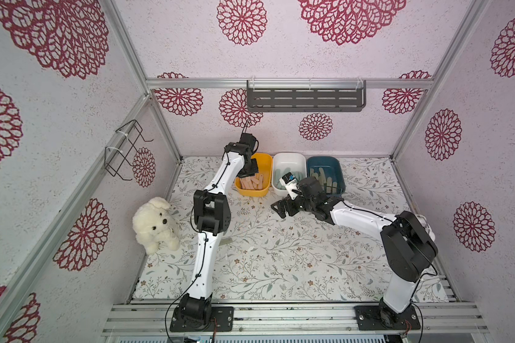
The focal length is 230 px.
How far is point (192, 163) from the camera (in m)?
1.214
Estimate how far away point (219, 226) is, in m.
0.664
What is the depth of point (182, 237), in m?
0.944
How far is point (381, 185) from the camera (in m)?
1.122
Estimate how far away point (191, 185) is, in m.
1.119
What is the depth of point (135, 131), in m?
0.858
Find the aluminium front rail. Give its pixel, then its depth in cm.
(164, 317), 70.0 cm
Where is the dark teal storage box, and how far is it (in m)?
(332, 166), 1.163 m
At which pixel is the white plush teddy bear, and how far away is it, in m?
(154, 224), 0.785 m
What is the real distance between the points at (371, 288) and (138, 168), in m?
1.013
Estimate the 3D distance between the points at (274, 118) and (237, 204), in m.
0.448
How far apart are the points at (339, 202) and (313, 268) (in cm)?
33.6
